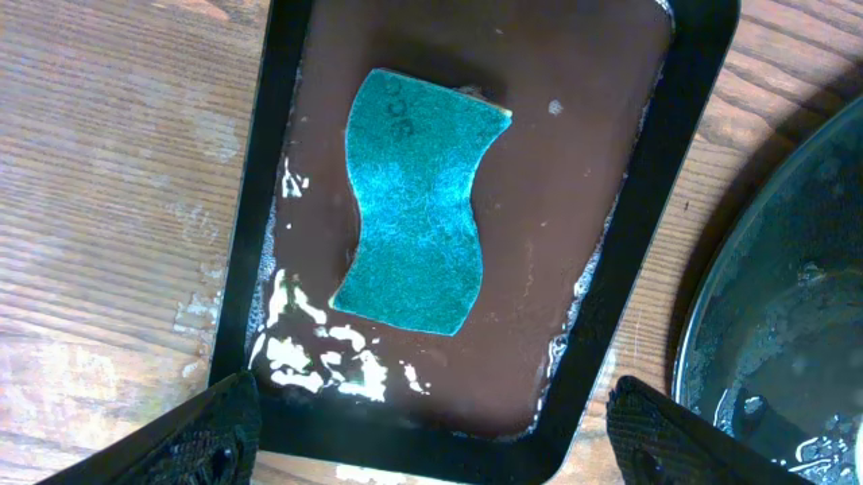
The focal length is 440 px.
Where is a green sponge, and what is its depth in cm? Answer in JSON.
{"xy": [410, 202], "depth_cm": 20.3}
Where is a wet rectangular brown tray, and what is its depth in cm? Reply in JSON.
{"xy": [256, 202], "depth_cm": 20.5}
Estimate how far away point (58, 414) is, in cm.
24.8
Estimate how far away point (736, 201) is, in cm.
24.9
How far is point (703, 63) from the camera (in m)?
0.201
